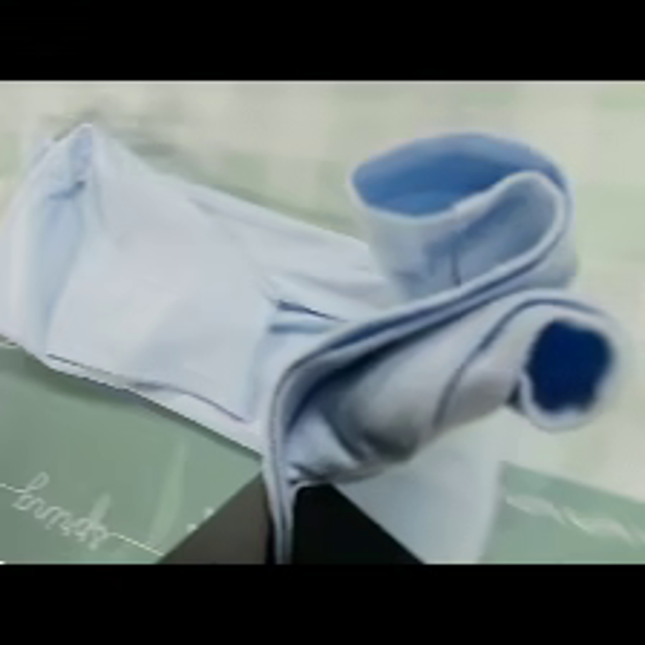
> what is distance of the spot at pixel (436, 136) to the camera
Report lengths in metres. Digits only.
0.394
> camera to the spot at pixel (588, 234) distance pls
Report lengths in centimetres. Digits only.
35.5
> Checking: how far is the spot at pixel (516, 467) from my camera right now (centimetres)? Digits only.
37.2
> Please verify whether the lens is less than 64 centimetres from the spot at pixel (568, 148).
yes
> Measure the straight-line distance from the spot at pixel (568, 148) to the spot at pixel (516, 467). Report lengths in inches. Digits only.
7.0
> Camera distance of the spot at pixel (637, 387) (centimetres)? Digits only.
34.5
